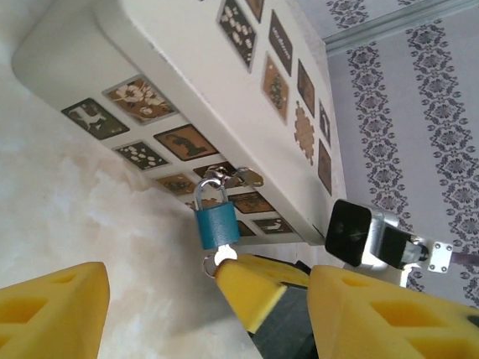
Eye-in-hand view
[request] How much does the wrist need to advance for the fingertips to be even with the cream box seen at column 187, row 49?
[reply] The forward distance from the fingertips along the gripper's axis to the cream box seen at column 187, row 49 is 3.1in.
[request] How far must you still advance to be level with the key seen at column 227, row 252?
[reply] The forward offset of the key seen at column 227, row 252 from the gripper's fingertips along the gripper's pointing direction is 3.6in.
[request] For the gripper to line up with the cream box seen at column 187, row 49, what vertical move in the gripper frame is needed?
[reply] Aligning the fingers with the cream box seen at column 187, row 49, as seen in the wrist camera, takes a vertical move of 2.1in up.
[request] how far do the fingers have to go forward to get to the padlock seen at column 217, row 223
[reply] The approach depth from the fingertips to the padlock seen at column 217, row 223 is about 3.6in.
[request] Looking down from my wrist, is the key seen at column 227, row 252 off to my left? Return a boolean.
[reply] false
[request] Looking at the image, how far left or right of the fingertips is the padlock seen at column 217, row 223?
[reply] Measured left/right from the fingertips, the padlock seen at column 217, row 223 sits 0.2in right.
